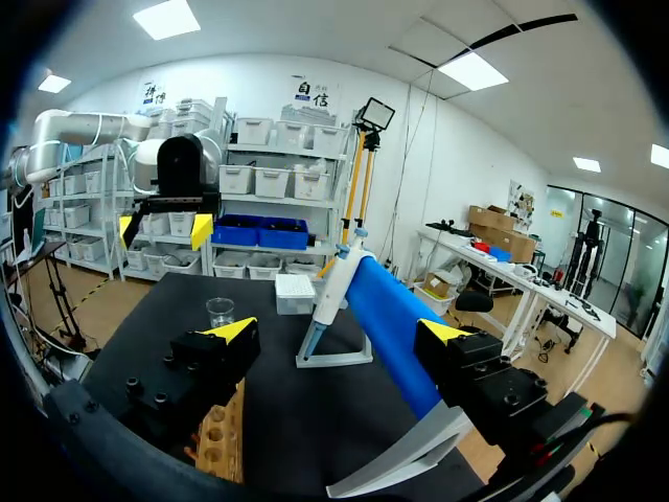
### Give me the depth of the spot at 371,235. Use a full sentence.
The depth of the spot at 371,235 is 2.63 m.

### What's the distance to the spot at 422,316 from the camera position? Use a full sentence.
The z-distance from the camera to the spot at 422,316 is 0.17 m.

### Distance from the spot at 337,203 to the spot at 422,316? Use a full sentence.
Measured point to point, the spot at 422,316 and the spot at 337,203 are 1.73 m apart.

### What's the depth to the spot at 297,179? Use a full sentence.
Measured from the camera, the spot at 297,179 is 1.69 m away.

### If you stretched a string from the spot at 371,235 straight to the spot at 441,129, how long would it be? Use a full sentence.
The segment joining the spot at 371,235 and the spot at 441,129 has a length of 1.78 m.

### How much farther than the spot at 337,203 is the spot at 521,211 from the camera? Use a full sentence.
Seen from the camera, the spot at 521,211 lies further off than the spot at 337,203 by about 1.36 m.

